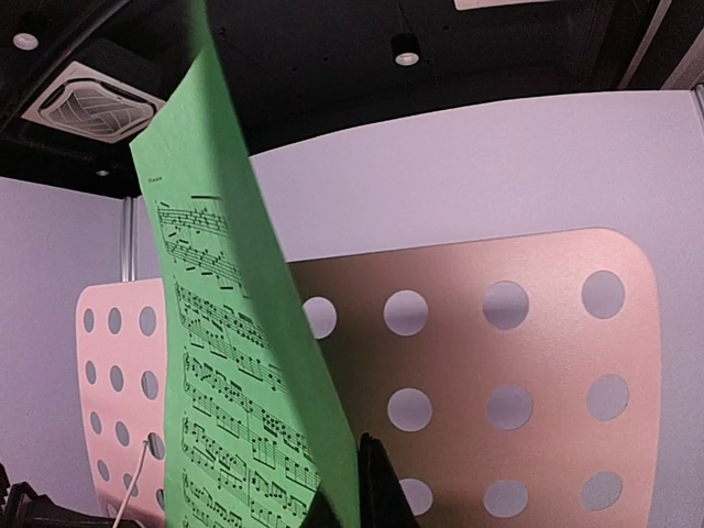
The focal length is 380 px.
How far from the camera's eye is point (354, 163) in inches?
22.82

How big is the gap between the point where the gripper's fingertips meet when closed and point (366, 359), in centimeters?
7.7

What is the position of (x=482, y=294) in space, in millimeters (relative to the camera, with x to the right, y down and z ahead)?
(56, 14, 158)

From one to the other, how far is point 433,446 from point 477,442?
0.020 m

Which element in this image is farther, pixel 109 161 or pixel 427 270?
pixel 109 161

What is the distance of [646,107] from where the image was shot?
422 millimetres

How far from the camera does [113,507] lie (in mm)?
223

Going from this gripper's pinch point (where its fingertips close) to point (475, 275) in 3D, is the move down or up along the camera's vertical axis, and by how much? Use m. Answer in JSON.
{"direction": "up", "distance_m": 0.046}

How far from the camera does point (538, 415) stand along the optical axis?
0.137 meters

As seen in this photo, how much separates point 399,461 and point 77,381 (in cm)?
80.2

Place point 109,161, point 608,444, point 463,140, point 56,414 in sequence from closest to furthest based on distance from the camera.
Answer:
point 608,444 < point 463,140 < point 56,414 < point 109,161

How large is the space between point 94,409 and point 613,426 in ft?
1.150

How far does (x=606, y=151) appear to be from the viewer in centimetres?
44.7

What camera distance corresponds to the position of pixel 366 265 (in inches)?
7.06

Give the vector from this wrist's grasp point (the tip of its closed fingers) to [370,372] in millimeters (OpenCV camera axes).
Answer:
(6, -1, 75)

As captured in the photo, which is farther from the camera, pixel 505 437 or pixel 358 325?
pixel 358 325

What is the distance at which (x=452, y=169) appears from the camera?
0.524 m

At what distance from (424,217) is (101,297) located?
0.425 meters

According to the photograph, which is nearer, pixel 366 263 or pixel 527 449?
pixel 527 449

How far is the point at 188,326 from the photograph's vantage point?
0.181 metres

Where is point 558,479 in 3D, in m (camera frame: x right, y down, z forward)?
(0.089, 0.095, 0.128)

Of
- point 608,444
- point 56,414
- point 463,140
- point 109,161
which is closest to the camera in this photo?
point 608,444

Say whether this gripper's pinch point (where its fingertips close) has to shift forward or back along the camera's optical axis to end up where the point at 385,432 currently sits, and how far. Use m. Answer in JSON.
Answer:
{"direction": "forward", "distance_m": 0.067}

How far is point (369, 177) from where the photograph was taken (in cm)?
57.0

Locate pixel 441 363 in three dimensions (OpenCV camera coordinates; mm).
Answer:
(39, 45, 158)

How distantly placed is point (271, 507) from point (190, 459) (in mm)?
73

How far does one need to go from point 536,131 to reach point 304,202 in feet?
1.253
